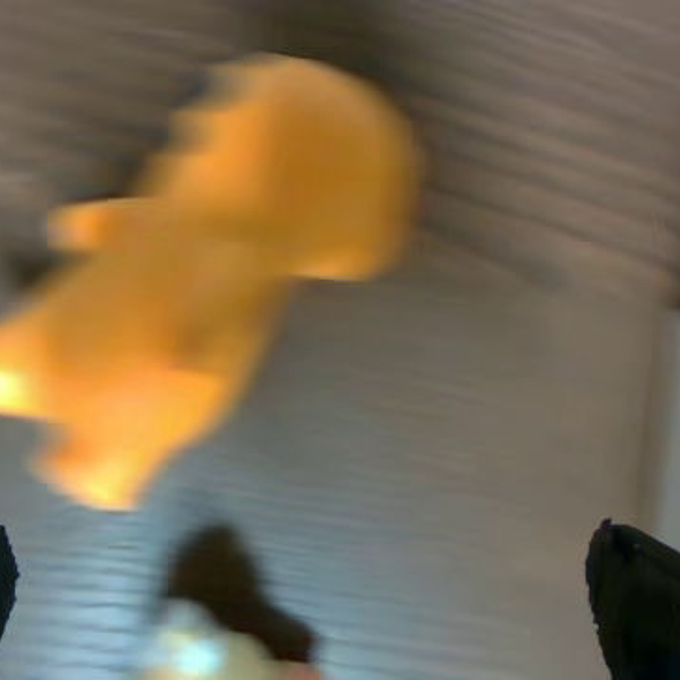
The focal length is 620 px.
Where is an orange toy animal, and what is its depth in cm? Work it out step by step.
Location: (271, 204)
Edges: (13, 414), (394, 113)
Apparent size = √((394 − 13)² + (414 − 113)²) = 486 px
Real size ≈ 13.0 cm
Depth = focal length × real size / apparent size = 620 × 13.0 / 486 = 16.6 cm
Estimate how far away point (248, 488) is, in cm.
21.7
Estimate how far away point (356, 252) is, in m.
0.174
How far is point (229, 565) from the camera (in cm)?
21.6
